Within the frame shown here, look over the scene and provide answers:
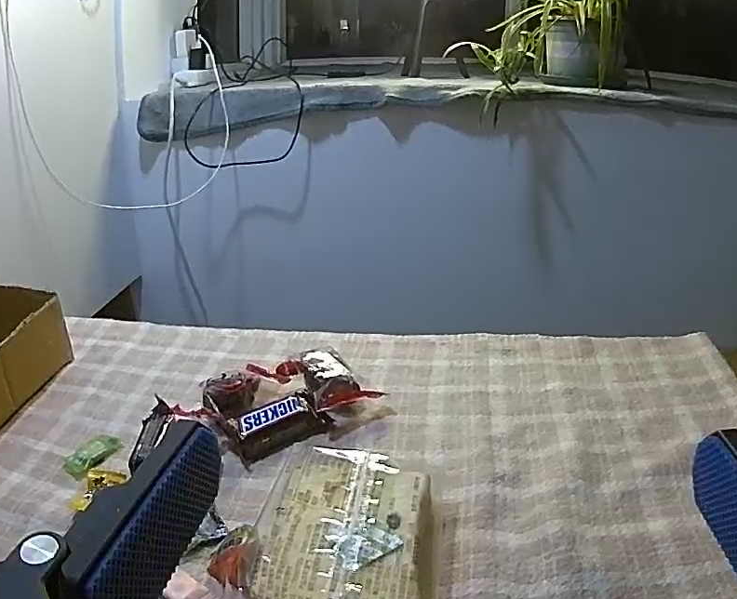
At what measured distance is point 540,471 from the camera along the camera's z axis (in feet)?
1.15

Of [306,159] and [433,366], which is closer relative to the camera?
[433,366]

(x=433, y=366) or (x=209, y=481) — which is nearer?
(x=209, y=481)

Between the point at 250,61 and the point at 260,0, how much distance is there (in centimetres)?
22.2

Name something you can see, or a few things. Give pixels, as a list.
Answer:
- large clear-wrapped biscuit pack (344,540)

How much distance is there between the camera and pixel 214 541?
1.020 feet

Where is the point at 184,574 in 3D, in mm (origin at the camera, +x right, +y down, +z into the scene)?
(-106, 151, 281)

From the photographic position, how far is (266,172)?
2.985ft

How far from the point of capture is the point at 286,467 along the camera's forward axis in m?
0.38

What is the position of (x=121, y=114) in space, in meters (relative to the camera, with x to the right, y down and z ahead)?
(-0.441, -0.311, 0.904)

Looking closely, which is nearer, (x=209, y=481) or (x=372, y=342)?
(x=209, y=481)

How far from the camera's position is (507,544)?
297mm

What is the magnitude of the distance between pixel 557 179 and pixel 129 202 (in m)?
0.74

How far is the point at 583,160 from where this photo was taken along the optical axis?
81.3cm

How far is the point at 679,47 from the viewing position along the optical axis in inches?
53.26

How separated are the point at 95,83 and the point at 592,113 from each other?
793 millimetres

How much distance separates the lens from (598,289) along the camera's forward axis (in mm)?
890

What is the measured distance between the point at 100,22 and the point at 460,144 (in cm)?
63.1
